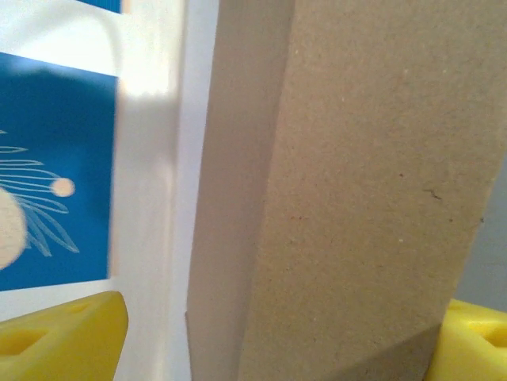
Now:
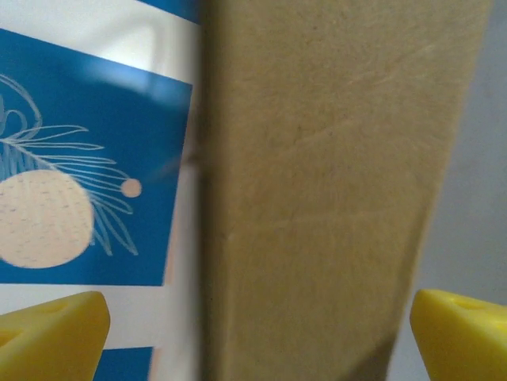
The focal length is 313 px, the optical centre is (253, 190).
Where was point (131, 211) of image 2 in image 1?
[66, 210]
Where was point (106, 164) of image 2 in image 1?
[31, 166]
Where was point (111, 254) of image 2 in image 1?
[50, 255]
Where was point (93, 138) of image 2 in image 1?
[12, 140]
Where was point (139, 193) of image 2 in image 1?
[72, 191]
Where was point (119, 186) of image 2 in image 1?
[49, 187]
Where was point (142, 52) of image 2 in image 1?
[56, 46]
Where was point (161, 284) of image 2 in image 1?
[107, 277]
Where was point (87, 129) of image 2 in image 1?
[5, 132]
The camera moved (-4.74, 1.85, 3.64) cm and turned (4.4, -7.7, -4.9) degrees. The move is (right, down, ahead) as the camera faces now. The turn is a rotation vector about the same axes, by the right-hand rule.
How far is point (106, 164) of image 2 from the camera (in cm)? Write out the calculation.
In image 1: (31, 166)
Lens distortion: small
Without the rotation = (31, 166) rotated by (-4.4, 7.7, 4.9) degrees = (91, 175)
Parallax in x = 91 - 106 = -15 px
Pixels from centre = 91 - 253 = -162 px
Depth = (focal length * move right - pixels from centre * move ahead) / parallax = (313 * (-4.74) - (-162) * 3.64) / (-15) = (-1483.62 - (-589.68)) / (-15) = -893.94 / (-15) = 59.6 cm
